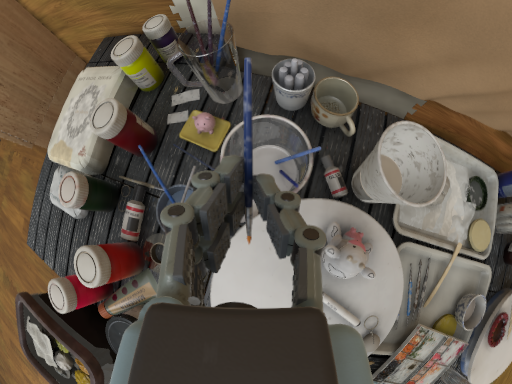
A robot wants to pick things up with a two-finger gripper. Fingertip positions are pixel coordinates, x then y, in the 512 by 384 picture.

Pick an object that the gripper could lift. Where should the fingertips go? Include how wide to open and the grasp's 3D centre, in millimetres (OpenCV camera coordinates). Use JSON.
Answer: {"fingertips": [[115, 71], [148, 42]], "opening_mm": 81, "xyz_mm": [-236, -257, 336]}

